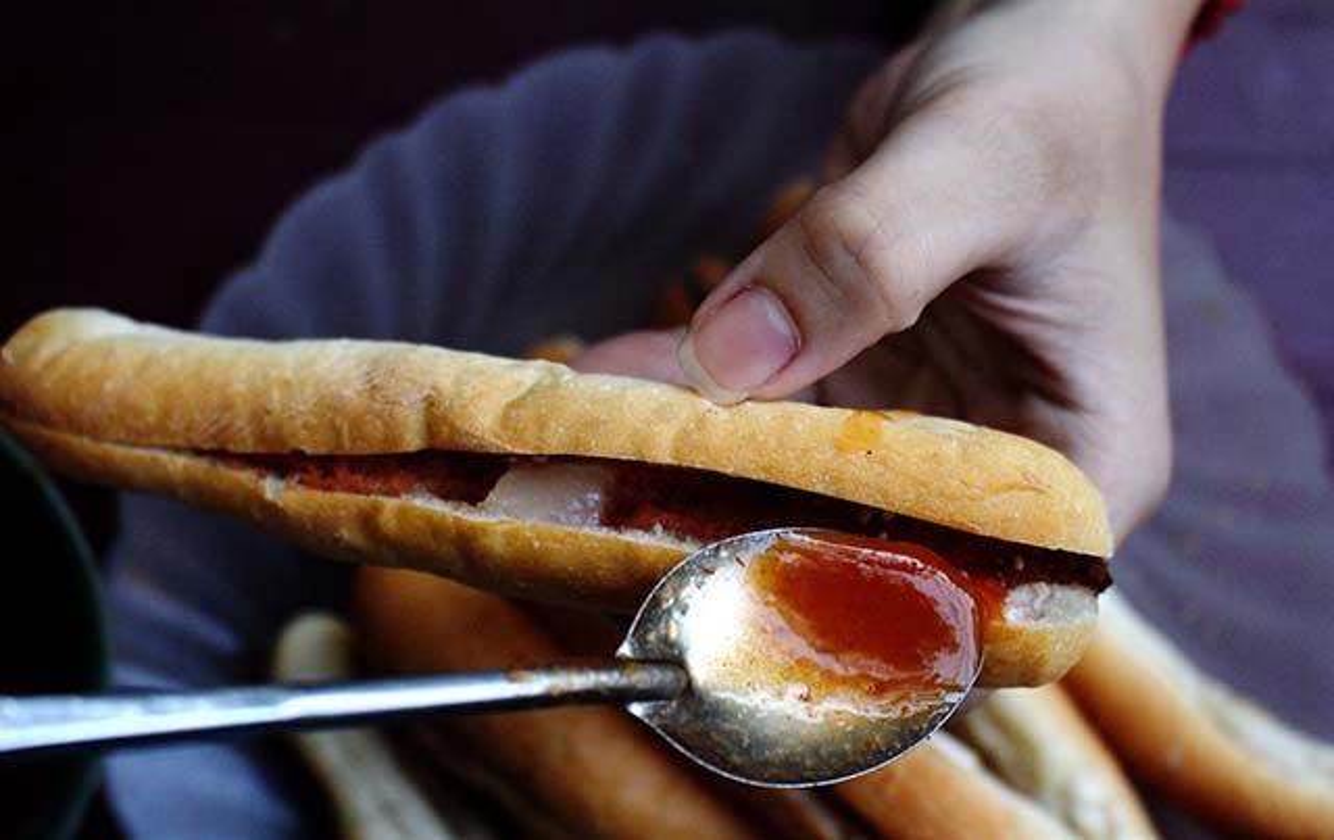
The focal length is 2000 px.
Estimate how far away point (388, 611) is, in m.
0.356
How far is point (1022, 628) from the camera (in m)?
0.254
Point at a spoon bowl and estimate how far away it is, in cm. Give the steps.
Location: (747, 699)
Opposite edges: (643, 607), (880, 766)
Span in the image = sqrt((880 - 643)**2 + (766 - 607)**2) = 285 px
Physical span ~ 3.5 cm
Depth = focal length * physical span / span in the image = 2000 * 3.5 / 285 = 24.6 cm
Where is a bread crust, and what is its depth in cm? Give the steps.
Location: (505, 547)
Opposite edges: (13, 430), (1080, 647)
Span in the image = sqrt((1080 - 13)**2 + (647 - 430)**2) = 1089 px
Physical span ~ 14.4 cm
Depth = focal length * physical span / span in the image = 2000 * 14.4 / 1089 = 26.4 cm
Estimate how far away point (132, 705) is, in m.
0.214
